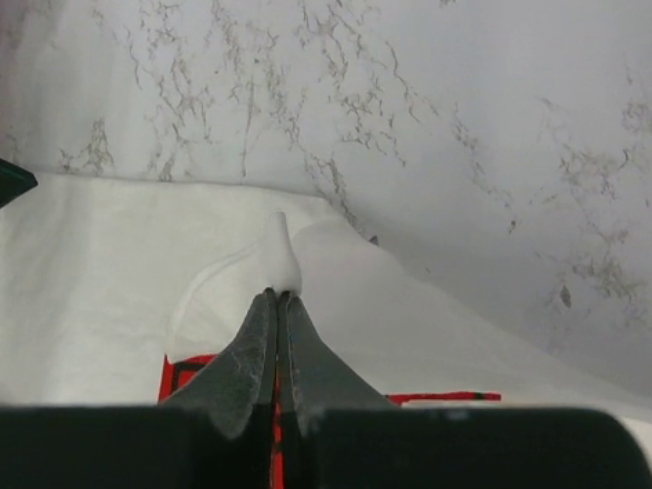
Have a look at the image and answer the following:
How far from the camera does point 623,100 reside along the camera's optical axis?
357 mm

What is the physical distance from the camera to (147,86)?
1.536ft

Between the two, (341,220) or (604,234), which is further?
(341,220)

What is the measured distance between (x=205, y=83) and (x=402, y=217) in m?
0.21

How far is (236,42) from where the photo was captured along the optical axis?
1.464ft

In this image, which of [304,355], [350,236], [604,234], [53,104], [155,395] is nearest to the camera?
[304,355]

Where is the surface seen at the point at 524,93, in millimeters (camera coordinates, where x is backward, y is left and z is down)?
(-376, -135, -103)

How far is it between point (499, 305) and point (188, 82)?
308mm

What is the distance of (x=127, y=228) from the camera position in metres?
0.46

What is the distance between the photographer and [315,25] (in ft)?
1.40

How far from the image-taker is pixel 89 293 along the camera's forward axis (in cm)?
46.1

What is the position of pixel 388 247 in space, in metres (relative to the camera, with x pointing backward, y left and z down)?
(-0.390, -0.044, 0.002)

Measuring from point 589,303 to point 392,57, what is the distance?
21.8cm

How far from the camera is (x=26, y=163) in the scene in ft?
1.64

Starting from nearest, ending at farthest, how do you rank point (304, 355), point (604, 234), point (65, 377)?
point (304, 355), point (604, 234), point (65, 377)

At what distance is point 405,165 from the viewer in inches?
15.49

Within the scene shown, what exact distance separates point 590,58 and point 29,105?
48.9 centimetres

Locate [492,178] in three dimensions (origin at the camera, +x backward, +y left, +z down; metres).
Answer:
(-0.375, -0.113, -0.045)

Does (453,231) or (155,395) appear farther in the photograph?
(155,395)

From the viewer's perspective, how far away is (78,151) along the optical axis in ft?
1.59

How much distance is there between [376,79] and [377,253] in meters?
0.13

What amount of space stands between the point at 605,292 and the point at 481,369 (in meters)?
0.09

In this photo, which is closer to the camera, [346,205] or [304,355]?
[304,355]
